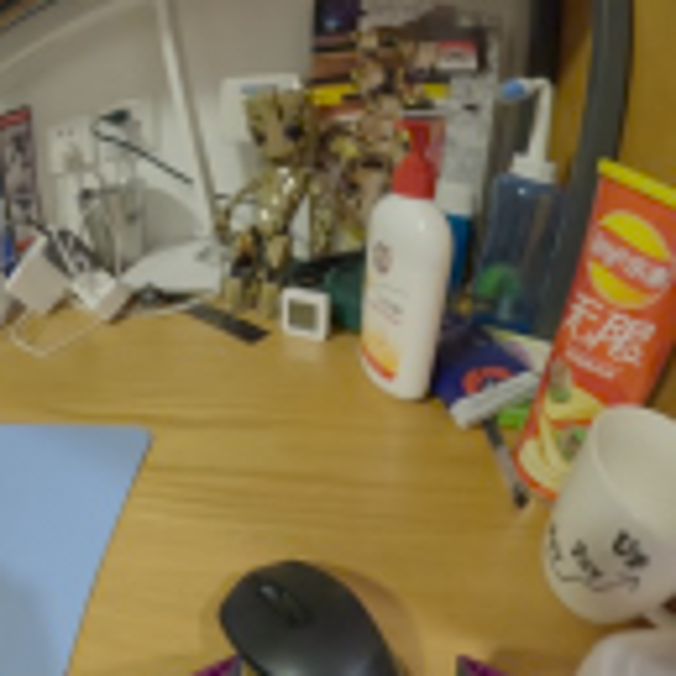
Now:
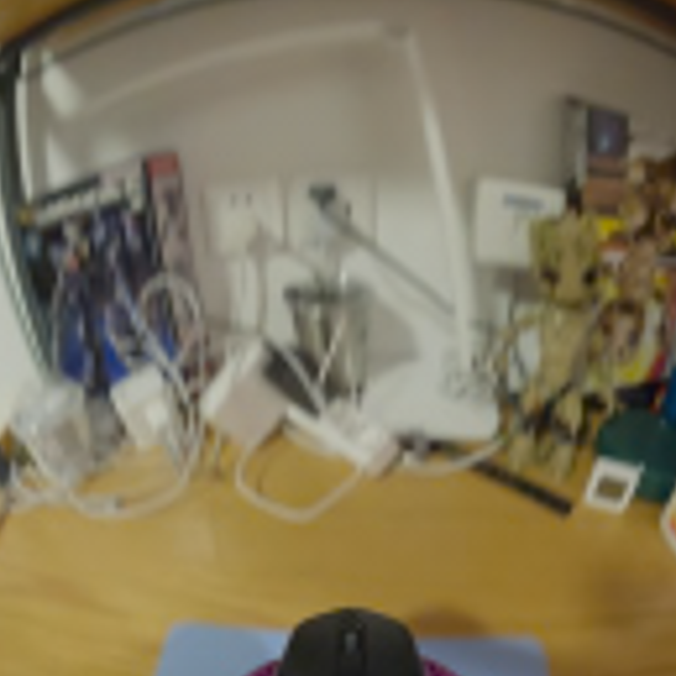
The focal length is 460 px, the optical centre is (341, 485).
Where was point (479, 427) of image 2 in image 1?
[210, 280]
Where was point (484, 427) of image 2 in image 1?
[214, 279]
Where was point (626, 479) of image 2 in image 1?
[314, 304]
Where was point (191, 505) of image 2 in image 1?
out of view
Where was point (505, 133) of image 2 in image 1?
[264, 41]
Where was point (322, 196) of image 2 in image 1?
[114, 119]
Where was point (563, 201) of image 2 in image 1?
[297, 80]
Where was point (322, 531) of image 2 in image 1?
[51, 361]
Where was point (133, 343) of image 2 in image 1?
out of view
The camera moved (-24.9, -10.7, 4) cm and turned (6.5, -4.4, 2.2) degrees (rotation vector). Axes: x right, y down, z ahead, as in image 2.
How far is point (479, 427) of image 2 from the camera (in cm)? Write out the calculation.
Same point in image 1: (210, 280)
Lens distortion: too large to triangulate
Estimated depth ≈ 43.9 cm
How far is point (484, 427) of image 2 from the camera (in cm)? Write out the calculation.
Same point in image 1: (214, 279)
Lens distortion: too large to triangulate
Estimated depth ≈ 43.9 cm
